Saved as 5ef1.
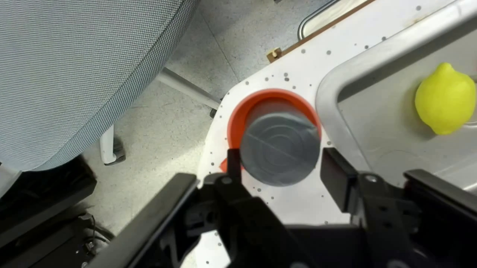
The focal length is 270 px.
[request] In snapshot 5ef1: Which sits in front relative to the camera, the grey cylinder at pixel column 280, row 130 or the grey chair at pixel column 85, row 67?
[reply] It looks like the grey cylinder is nearer.
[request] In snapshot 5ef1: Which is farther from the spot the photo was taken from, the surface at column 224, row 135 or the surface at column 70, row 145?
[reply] The surface at column 70, row 145 lies farther out.
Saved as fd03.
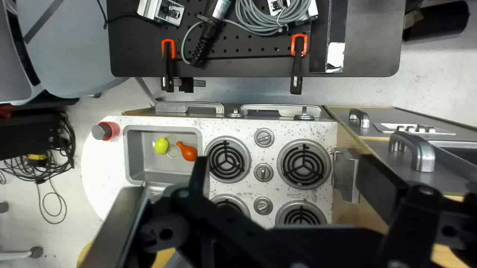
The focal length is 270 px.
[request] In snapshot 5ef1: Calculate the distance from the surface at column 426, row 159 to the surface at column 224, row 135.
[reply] The distance is about 193 mm.
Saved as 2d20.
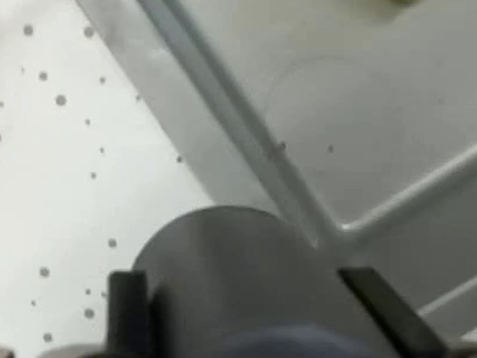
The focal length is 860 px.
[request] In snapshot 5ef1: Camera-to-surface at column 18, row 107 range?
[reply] Around 358 mm.
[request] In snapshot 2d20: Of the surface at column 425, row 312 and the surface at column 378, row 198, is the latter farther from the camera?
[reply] yep
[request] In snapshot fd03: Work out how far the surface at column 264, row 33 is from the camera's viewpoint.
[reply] I'd estimate 517 mm.
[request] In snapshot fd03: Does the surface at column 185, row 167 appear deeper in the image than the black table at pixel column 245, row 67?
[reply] yep
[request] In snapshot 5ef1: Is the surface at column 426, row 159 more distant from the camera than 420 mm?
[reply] nope
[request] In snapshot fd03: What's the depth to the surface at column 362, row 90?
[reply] Looks like 1136 mm.
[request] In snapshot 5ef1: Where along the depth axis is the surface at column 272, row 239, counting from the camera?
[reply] About 79 mm from the camera.
